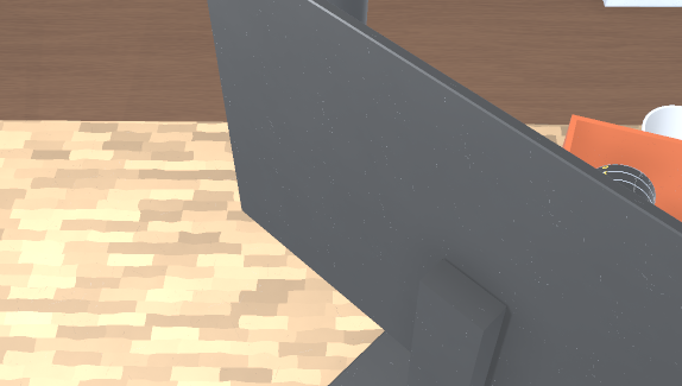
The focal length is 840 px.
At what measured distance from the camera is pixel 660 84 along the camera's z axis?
2.26m

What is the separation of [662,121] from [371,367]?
438 mm

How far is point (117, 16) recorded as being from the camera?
2447 mm

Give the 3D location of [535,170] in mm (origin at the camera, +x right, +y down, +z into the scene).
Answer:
(106, -12, 462)

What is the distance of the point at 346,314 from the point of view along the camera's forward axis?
88.3 centimetres

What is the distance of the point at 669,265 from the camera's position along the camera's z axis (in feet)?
1.41

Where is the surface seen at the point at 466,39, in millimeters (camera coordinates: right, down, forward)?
(355, -434, 2372)

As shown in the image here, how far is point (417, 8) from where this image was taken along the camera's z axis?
245.5 cm

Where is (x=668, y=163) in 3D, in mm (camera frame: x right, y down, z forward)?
(344, -31, 890)

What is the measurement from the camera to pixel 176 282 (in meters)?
0.91

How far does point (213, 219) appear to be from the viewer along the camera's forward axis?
3.142 feet

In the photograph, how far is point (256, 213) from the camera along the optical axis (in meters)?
0.81

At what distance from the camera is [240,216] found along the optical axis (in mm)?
959
